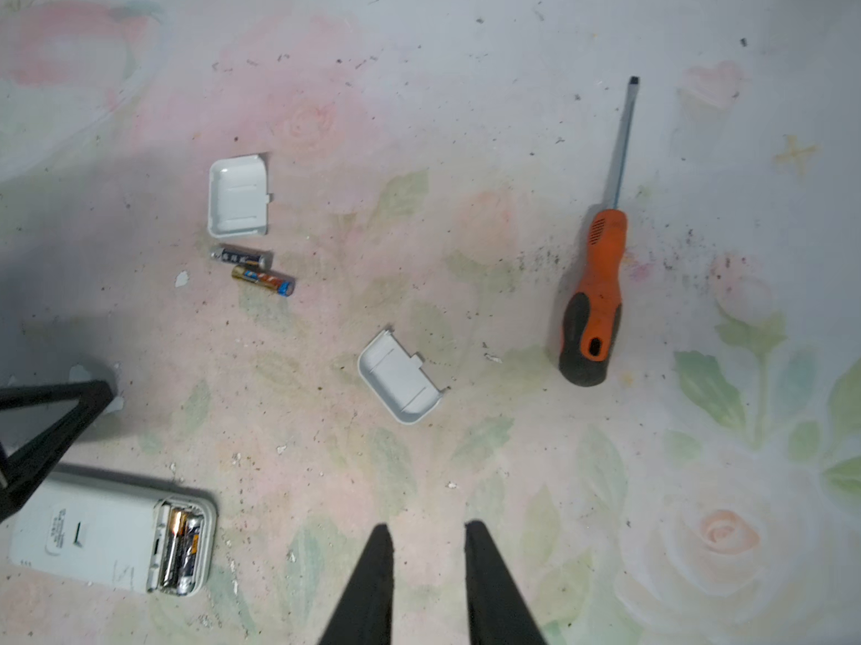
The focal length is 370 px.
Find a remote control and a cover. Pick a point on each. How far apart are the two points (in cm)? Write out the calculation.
Remote control: pixel (103, 541), depth ≈ 23.8 cm
Cover: pixel (400, 377), depth ≈ 24.5 cm
Offset across the image ≈ 21.2 cm
Depth offset = 24.5 − 23.8 = 0.7 cm
Straight-line distance = √(offset across the image² + depth offset²) = √(21.2² + 0.7²) = 21.2 cm
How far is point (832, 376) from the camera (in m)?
0.22
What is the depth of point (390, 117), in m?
0.27
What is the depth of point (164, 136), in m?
0.29
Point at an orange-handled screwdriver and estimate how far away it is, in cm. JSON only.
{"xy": [595, 302], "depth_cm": 21.2}
